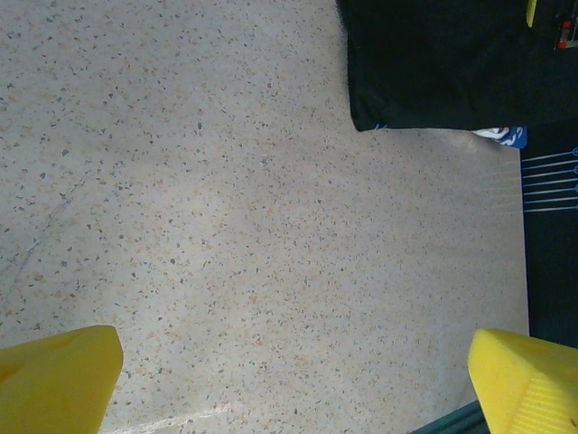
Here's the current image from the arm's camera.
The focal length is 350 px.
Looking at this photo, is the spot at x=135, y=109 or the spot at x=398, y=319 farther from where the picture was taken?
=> spot at x=398, y=319
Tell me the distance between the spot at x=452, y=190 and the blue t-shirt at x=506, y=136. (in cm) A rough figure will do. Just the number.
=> 16
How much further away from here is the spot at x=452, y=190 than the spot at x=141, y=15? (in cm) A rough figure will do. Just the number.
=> 28
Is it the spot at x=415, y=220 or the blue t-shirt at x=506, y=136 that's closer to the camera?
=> spot at x=415, y=220
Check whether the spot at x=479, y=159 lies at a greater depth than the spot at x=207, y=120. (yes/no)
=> yes
